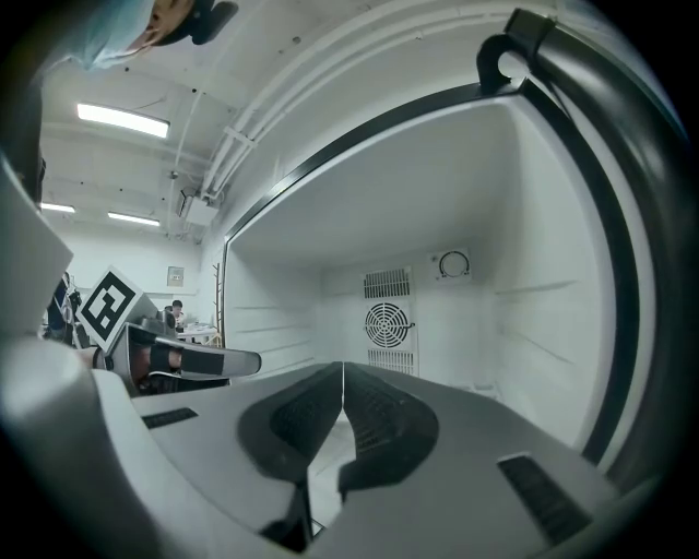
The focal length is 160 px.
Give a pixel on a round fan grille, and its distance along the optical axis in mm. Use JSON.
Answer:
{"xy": [388, 324], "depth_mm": 277}

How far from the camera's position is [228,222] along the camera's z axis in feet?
7.06

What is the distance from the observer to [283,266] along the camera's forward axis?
32.3cm

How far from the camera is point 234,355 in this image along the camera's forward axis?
0.13 meters

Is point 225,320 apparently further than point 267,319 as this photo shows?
No

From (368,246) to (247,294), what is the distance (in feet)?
0.72

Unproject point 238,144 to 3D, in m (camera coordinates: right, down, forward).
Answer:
(-1.110, -1.410, 1.251)

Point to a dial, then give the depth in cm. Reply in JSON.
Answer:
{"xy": [452, 264], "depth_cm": 23.0}

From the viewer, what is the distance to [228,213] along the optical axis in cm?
221.7

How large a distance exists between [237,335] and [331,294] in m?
0.20

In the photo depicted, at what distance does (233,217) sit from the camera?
2056 millimetres

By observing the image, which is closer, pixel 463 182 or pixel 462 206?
pixel 463 182

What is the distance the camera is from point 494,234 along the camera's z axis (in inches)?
5.97

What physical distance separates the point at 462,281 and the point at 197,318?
3.67m

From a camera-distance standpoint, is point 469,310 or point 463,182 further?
point 469,310

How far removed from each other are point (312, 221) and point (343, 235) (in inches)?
2.14

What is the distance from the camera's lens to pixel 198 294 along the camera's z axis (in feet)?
10.71

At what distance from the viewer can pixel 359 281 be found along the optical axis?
327 mm

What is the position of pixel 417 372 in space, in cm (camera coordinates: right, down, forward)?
(12.3, 15.8, 24.5)
